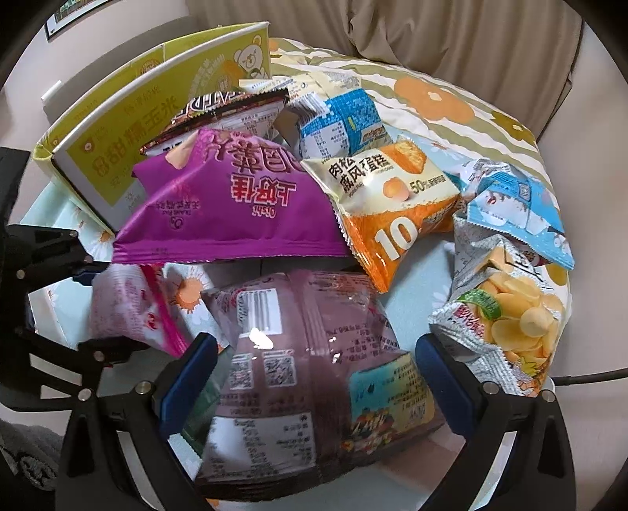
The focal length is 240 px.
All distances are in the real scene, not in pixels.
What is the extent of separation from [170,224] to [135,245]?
1.8cm

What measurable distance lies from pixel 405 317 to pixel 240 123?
0.553 feet

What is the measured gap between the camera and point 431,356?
90 mm

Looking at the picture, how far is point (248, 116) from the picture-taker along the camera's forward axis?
0.134m

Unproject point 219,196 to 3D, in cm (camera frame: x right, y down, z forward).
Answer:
(-4.3, -3.2, 9.9)

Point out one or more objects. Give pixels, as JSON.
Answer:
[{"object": "dark purple bag", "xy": [298, 377]}, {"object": "yellow corn carton", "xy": [117, 157]}, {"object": "box", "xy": [117, 130]}]

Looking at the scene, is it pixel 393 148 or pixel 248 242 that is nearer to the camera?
pixel 248 242

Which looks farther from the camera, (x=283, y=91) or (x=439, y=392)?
(x=283, y=91)

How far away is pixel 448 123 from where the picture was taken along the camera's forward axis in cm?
54.2

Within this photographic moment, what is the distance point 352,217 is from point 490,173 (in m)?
0.110

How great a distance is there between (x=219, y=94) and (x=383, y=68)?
0.856 m

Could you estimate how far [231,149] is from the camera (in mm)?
100

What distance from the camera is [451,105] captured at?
55.8 cm

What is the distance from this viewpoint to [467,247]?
0.123 metres

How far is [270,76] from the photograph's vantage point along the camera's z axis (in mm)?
250

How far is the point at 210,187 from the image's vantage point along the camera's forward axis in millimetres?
96

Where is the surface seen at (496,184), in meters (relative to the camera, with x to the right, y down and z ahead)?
(0.117, -0.054, 0.115)

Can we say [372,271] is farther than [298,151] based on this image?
No
